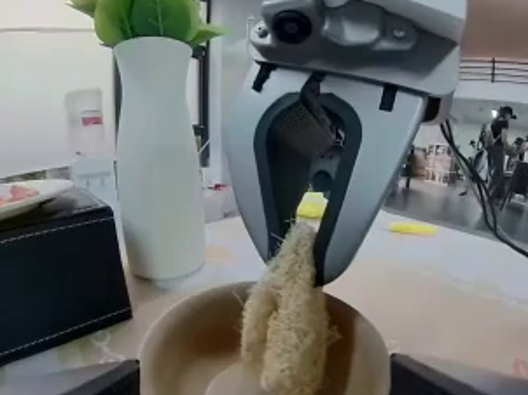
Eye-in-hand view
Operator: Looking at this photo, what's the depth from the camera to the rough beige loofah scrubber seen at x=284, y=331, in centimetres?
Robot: 12.3 centimetres
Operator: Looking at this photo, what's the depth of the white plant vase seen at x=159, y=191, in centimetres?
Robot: 23.7 centimetres
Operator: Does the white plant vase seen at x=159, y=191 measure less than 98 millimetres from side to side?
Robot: yes
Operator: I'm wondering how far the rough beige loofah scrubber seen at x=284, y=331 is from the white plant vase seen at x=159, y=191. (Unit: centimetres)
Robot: 18.1 centimetres
